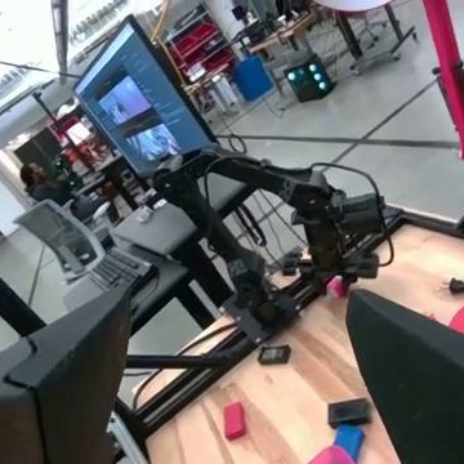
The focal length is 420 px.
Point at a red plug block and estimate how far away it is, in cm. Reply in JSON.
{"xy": [233, 411], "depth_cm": 75.9}
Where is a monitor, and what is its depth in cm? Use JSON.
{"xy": [137, 105], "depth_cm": 123.6}
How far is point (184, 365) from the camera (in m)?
0.845
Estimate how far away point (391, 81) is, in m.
4.371
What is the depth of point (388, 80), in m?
4.432
